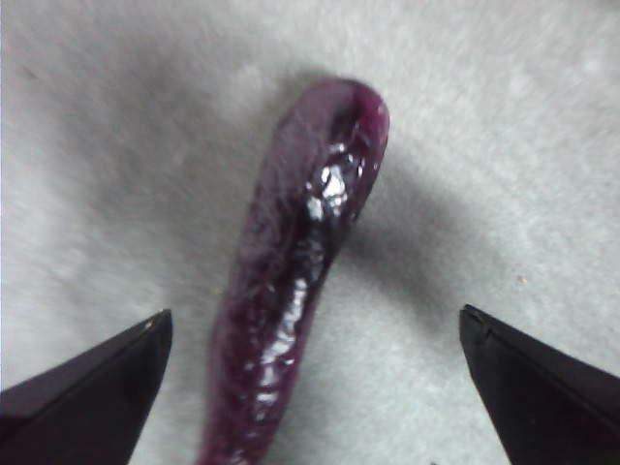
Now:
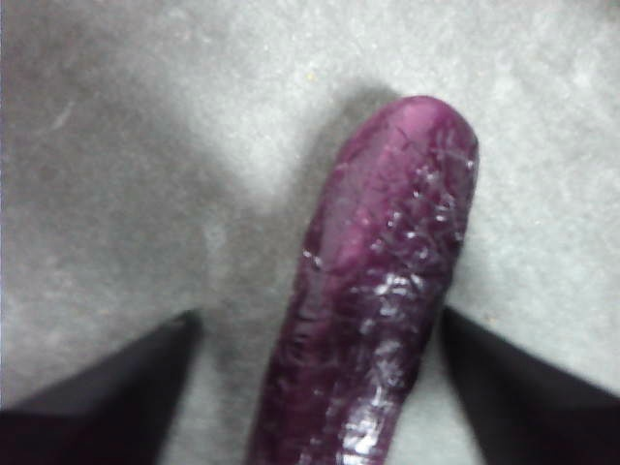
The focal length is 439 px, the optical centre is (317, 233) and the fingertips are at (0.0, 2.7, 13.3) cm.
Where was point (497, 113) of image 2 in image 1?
[514, 106]
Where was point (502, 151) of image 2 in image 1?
[522, 138]
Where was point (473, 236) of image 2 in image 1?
[501, 212]
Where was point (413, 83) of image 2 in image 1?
[437, 92]
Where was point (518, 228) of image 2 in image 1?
[543, 200]
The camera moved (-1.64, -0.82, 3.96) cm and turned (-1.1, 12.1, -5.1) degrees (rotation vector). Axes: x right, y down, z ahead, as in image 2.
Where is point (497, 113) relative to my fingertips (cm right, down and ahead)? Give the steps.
Match in image 1: (514, 106)
Lens distortion: small
With the camera's turn undone = (514, 106) rotated by (1.1, -12.1, 5.1) degrees = (422, 119)
Shift in x = 422 - 497 = -75 px
Pixels from centre = 422 - 317 = 105 px
Depth = (focal length * move right - pixels from centre * move ahead) / shift = (439 * (-1.64) - 105 * 3.96) / (-75) = (-719.96 - 415.8) / (-75) = -1135.76 / (-75) = 15.1 cm
Right of the camera = (x - centre x) * depth / focal length = (497 - 317) * 15.1 / 439 = 6.2 cm
Down from the camera = (y - centre y) * depth / focal length = (113 - 233) * 15.1 / 439 = -4.1 cm
Offset = (right, down, depth) - fingertips = (6.2, -4.1, 15.1) - (0.0, 2.7, 13.3) = (6.2, -6.8, 1.8) cm
If I closed now, would that point be between the fingertips? no
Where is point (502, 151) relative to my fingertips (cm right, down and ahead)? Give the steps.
Match in image 1: (522, 138)
Lens distortion: small
With the camera's turn undone = (522, 138) rotated by (1.1, -12.1, 5.1) degrees = (426, 150)
Shift in x = 426 - 502 = -76 px
Pixels from centre = 426 - 317 = 109 px
Depth = (focal length * move right - pixels from centre * move ahead) / shift = (439 * (-1.64) - 109 * 3.96) / (-76) = (-719.96 - 431.64) / (-76) = -1151.6 / (-76) = 15.2 cm
Right of the camera = (x - centre x) * depth / focal length = (502 - 317) * 15.2 / 439 = 6.4 cm
Down from the camera = (y - centre y) * depth / focal length = (151 - 233) * 15.2 / 439 = -2.8 cm
Offset = (right, down, depth) - fingertips = (6.4, -2.8, 15.2) - (0.0, 2.7, 13.3) = (6.4, -5.5, 1.9) cm
If I closed now, would that point be between the fingertips? no
